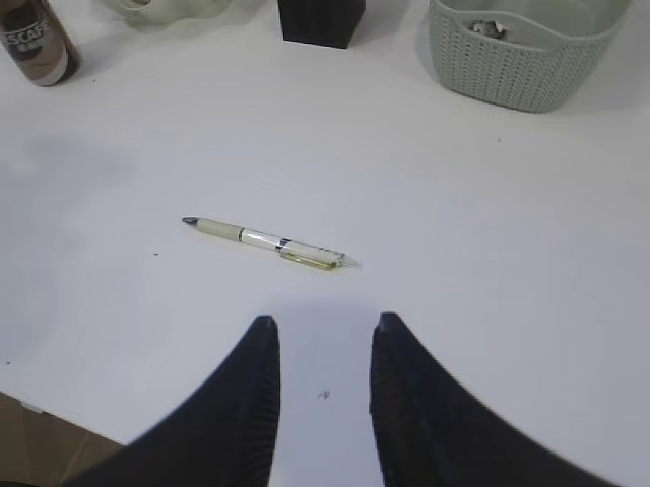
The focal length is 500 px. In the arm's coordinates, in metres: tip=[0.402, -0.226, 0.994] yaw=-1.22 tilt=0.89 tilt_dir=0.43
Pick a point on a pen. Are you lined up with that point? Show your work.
Pen: pixel (270, 239)
Going straight down, the gripper lands at: (349, 418)
Gap right in the image ≈ -0.058 m
Gap up in the image ≈ 0.132 m
Image right, in the arm's axes = (cos(yaw), sin(yaw)) = (cos(-1.22), sin(-1.22)) = (0.344, -0.939)
Image up, in the arm's axes = (-sin(yaw), cos(yaw)) = (0.939, 0.344)
Move = gap right × image right + gap up × image up = -0.058 × (0.344, -0.939) + 0.132 × (0.939, 0.344) = (0.104, 0.100) m
Target = tip + move = (0.402, -0.226) + (0.104, 0.100) = (0.506, -0.126) m
Length of the move = √(0.104² + 0.100²) = 0.144 m
Lined up (within 0.02 m)? 0.144 ≥ 0.02, so no
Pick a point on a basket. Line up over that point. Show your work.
Basket: pixel (518, 62)
Going straight down, the gripper lands at: (349, 418)
Gap right in the image ≈ 0.142 m
Gap up in the image ≈ 0.258 m
Image right, in the arm's axes = (cos(yaw), sin(yaw)) = (cos(-1.22), sin(-1.22)) = (0.344, -0.939)
Image up, in the arm's axes = (-sin(yaw), cos(yaw)) = (0.939, 0.344)
Move = gap right × image right + gap up × image up = 0.142 × (0.344, -0.939) + 0.258 × (0.939, 0.344) = (0.291, -0.045) m
Target = tip + move = (0.402, -0.226) + (0.291, -0.045) = (0.693, -0.271) m
Length of the move = √(0.291² + (-0.045)²) = 0.294 m
Lined up already (within 0.02 m)? 0.294 ≥ 0.02, so no
